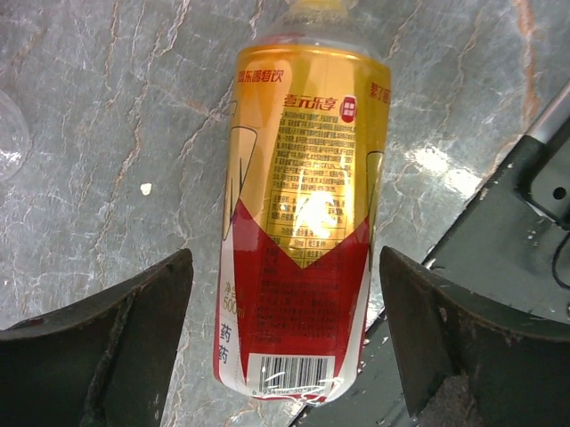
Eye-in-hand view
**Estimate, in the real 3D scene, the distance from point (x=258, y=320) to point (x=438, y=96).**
approximately 13.8 cm

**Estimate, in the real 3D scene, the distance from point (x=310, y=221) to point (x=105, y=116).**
approximately 13.6 cm

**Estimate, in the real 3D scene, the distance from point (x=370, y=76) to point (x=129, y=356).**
approximately 11.7 cm

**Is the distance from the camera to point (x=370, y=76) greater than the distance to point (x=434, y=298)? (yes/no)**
yes

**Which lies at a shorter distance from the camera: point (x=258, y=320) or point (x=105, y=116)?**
point (x=258, y=320)

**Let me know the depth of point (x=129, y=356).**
approximately 9.0 cm

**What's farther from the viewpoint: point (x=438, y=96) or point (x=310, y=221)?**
point (x=438, y=96)

